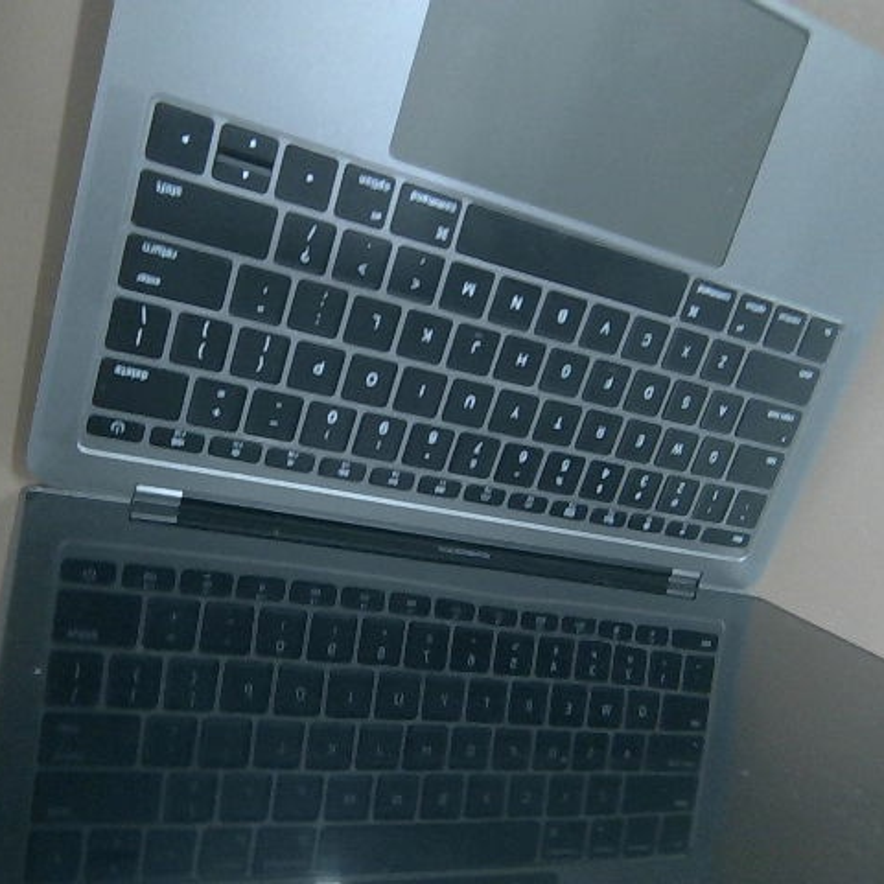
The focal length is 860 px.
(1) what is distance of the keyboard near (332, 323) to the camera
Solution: 0.276 m.
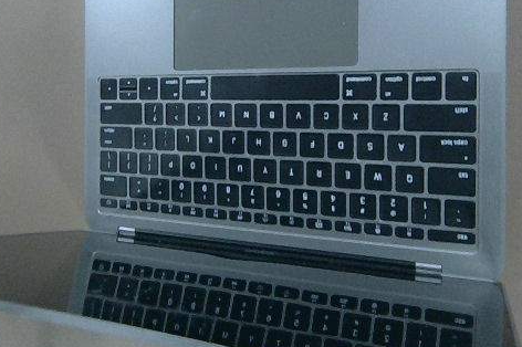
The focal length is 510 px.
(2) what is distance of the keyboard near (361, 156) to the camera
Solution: 0.320 m.
